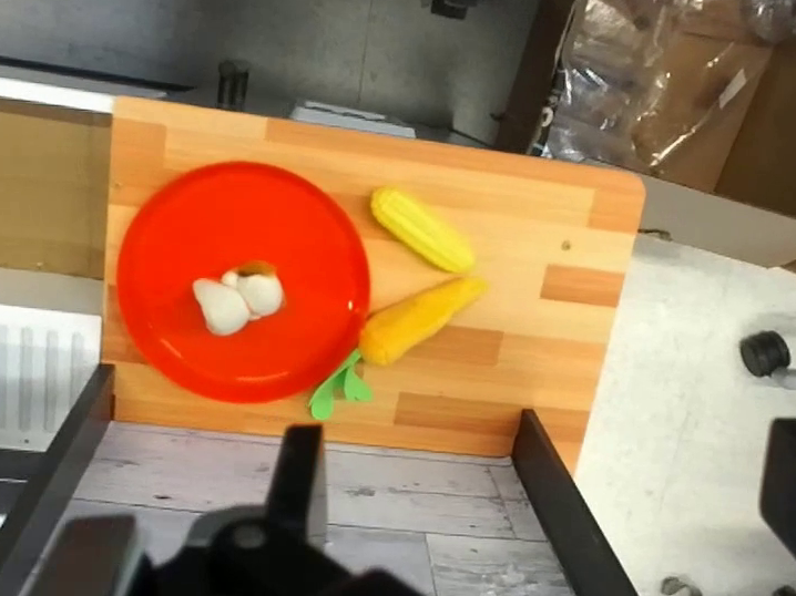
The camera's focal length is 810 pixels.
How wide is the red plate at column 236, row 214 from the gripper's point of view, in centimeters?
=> about 18.4 centimeters
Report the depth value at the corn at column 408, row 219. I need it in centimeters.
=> about 57.7 centimeters
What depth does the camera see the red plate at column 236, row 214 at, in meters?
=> about 0.592 meters
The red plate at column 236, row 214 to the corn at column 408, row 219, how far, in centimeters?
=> about 12.6 centimeters
